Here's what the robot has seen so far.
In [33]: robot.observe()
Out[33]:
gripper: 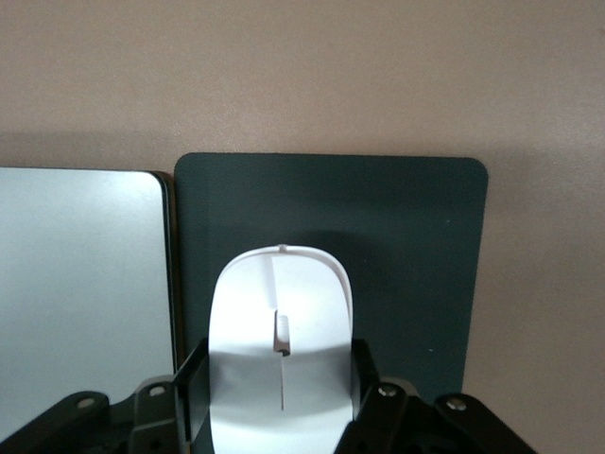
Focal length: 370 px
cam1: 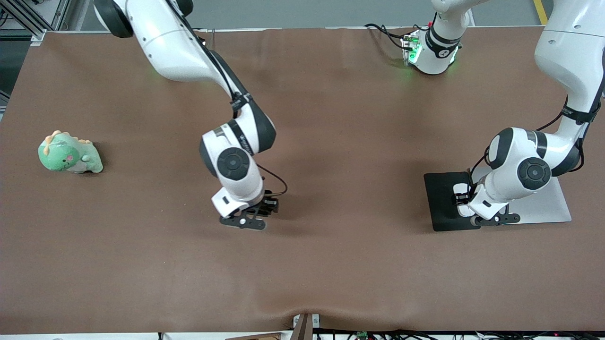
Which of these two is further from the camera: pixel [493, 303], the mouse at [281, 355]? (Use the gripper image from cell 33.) pixel [493, 303]
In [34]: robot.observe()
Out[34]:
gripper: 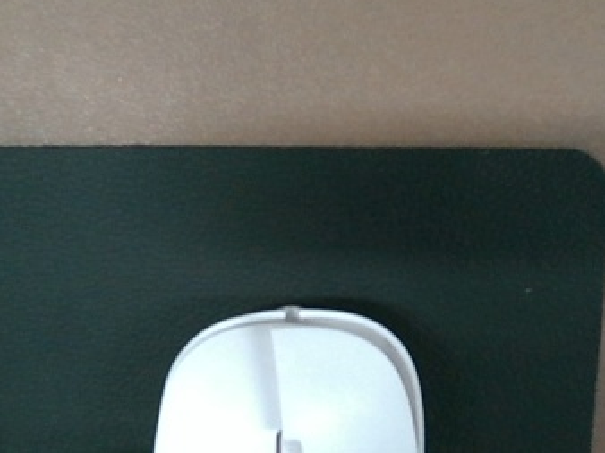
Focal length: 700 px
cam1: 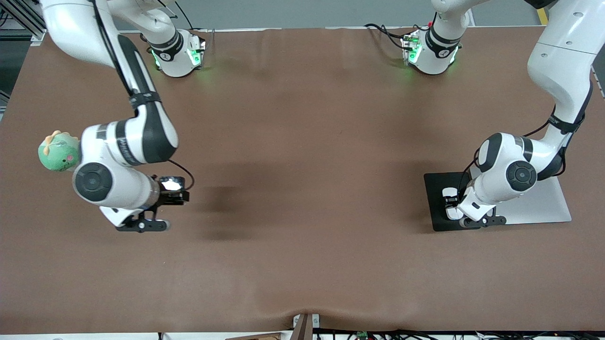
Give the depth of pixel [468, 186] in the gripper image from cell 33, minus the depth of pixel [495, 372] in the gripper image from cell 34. 2.4 centimetres
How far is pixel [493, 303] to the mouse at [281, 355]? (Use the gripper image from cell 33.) 12.6 centimetres
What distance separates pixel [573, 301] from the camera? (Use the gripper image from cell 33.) 19.6 centimetres
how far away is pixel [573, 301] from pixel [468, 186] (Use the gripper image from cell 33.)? 8.7 centimetres
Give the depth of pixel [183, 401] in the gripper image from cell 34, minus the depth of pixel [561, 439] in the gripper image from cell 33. -7.1 centimetres
